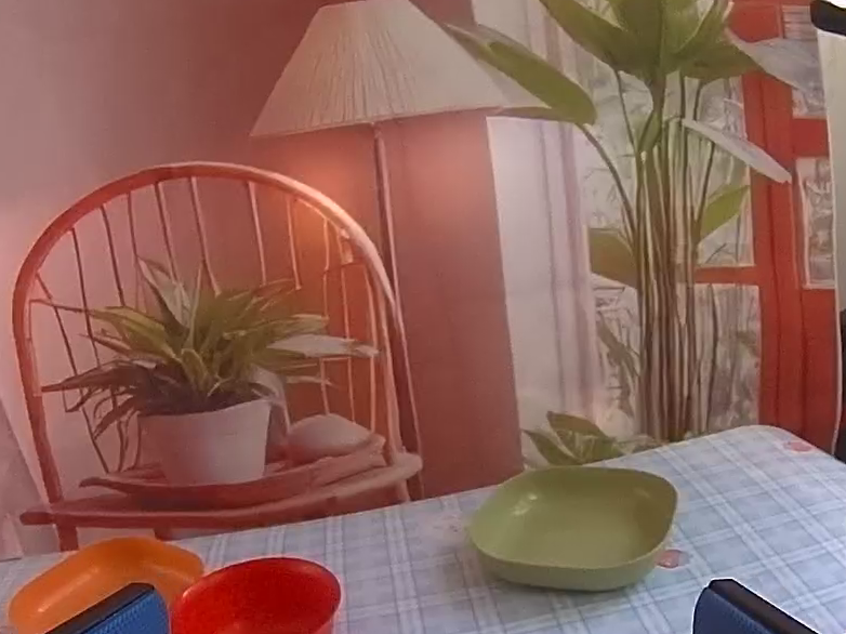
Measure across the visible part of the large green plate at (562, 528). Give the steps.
Physical span ≈ 15.1 cm
Edge pixels: (468, 528), (670, 528)
Apparent span = 670 − 468 = 202 px
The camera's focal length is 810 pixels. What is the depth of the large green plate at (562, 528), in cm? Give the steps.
Depth = focal length × physical span ÷ apparent span = 810 × 15.1 ÷ 202 = 60.5 cm
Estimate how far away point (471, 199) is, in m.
0.793
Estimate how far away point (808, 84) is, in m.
0.782
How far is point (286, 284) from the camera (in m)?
0.799
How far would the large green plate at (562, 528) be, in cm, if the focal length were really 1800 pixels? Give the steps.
Depth = focal length × physical span ÷ apparent span = 1800 × 15.1 ÷ 202 = 134.6 cm
